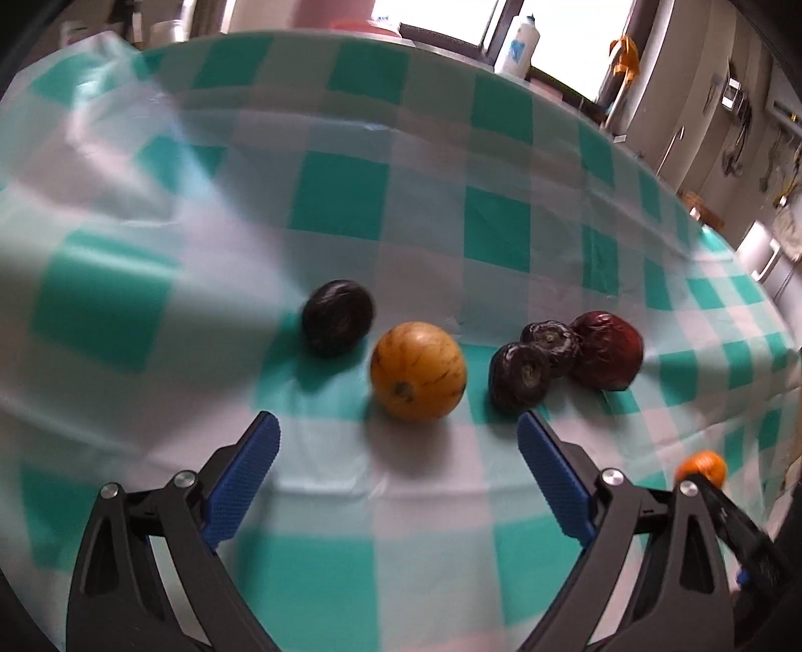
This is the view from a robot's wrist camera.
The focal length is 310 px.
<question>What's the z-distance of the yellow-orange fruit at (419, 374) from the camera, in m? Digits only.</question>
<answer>0.129</answer>
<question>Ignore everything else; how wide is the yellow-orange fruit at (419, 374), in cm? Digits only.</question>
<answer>4.3</answer>
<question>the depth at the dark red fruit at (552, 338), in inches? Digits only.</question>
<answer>7.4</answer>
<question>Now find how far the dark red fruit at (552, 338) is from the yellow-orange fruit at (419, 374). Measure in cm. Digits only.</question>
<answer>11.0</answer>
